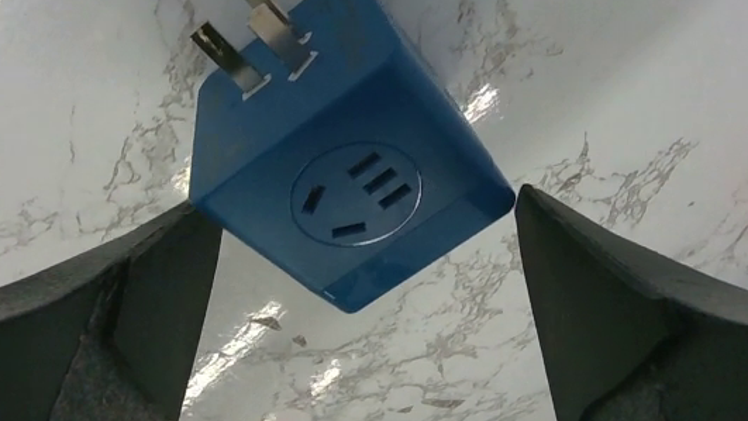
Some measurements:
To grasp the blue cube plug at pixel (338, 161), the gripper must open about 0.056 m.
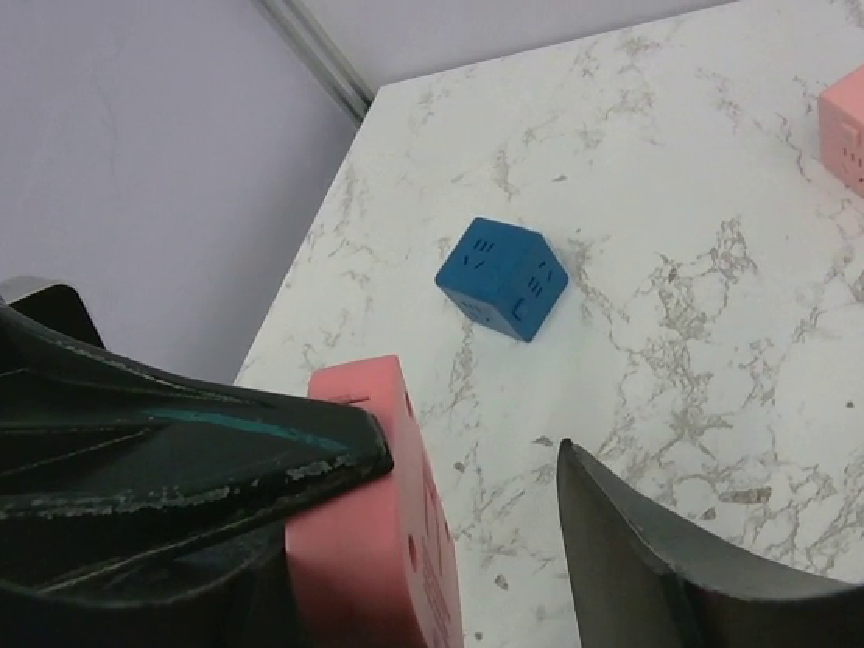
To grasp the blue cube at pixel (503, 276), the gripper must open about 0.079 m.
